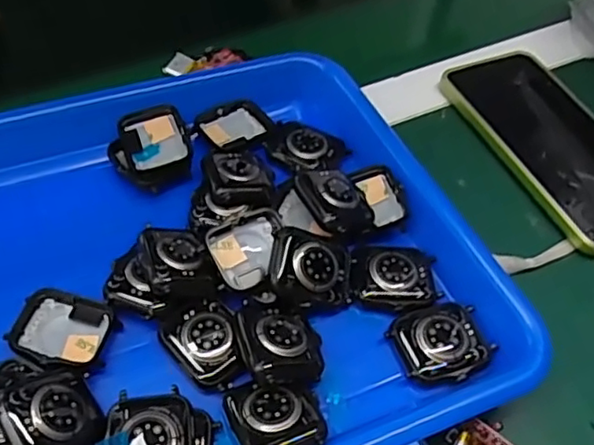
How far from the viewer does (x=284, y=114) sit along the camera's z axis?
404 mm

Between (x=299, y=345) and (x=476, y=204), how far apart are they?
16.9 cm

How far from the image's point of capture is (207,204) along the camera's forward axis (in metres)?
0.33

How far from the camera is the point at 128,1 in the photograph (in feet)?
4.38

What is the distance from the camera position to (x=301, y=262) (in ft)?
0.98

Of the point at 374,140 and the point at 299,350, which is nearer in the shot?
the point at 299,350

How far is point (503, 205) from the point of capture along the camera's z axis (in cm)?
39.2

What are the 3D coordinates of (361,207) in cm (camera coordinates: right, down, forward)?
(3.4, -0.8, 33.6)

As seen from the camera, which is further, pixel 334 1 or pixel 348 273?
pixel 334 1

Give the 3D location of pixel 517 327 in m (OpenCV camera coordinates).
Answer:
(0.103, 0.050, 0.300)

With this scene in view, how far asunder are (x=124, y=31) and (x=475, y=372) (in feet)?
3.98

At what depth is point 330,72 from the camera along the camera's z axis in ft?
1.30

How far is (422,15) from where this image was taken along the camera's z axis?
3.415 ft

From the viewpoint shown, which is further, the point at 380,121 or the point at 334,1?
the point at 334,1

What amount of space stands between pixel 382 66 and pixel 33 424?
1946 mm

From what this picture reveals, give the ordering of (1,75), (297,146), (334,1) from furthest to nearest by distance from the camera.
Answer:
(334,1) > (1,75) > (297,146)

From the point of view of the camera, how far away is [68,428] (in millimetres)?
240

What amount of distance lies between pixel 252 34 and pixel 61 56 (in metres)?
0.93

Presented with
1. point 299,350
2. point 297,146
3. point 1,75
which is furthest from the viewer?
point 1,75

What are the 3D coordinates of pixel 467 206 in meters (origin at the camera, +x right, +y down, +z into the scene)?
(0.104, -0.010, 0.391)

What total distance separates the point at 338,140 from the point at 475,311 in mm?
130

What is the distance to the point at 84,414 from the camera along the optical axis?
248 millimetres

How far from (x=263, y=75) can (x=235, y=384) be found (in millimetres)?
215
